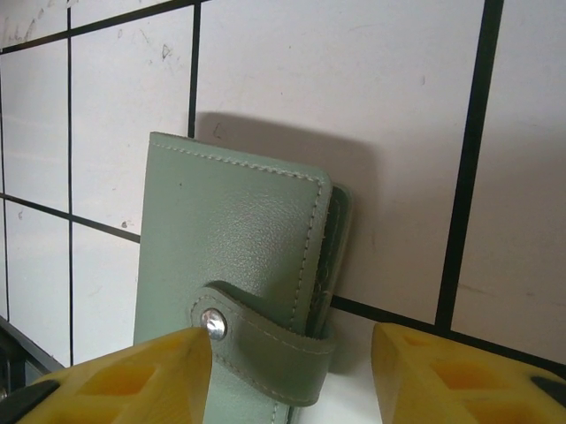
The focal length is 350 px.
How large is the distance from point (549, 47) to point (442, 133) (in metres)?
0.027

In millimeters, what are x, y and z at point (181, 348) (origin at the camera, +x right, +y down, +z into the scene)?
(-22, 29, 77)

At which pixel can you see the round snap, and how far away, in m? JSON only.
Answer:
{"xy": [212, 323], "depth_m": 0.102}

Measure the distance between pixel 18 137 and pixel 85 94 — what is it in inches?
3.59

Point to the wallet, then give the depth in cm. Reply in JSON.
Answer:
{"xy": [230, 230], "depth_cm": 10.2}

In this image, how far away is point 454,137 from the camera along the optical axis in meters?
0.086

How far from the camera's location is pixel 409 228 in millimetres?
94

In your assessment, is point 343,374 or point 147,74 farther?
point 147,74

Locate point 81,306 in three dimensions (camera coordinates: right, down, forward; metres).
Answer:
(-0.116, 0.053, 0.200)

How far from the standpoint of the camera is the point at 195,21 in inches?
5.21

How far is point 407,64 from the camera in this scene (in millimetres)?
91

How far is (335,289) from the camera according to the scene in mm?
108

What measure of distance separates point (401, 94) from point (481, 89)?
0.019 m

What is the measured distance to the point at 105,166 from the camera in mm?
175

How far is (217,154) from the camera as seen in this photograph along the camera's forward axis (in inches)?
4.11

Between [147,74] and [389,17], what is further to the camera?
[147,74]

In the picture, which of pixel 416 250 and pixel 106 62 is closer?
pixel 416 250

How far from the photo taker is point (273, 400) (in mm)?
102

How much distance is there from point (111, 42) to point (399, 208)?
154mm
